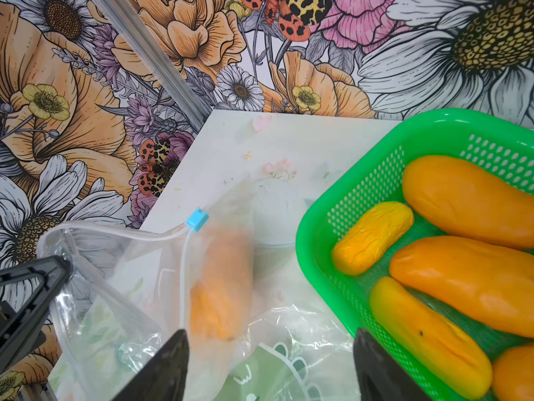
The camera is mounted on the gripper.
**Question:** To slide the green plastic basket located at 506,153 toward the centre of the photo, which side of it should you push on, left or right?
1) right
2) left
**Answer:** 1)

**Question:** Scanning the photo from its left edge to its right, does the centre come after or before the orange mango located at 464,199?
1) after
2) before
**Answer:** 2)

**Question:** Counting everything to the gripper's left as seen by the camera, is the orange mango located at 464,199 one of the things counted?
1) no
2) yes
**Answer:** 1)

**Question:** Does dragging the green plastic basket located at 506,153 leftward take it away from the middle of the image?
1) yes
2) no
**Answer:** 2)

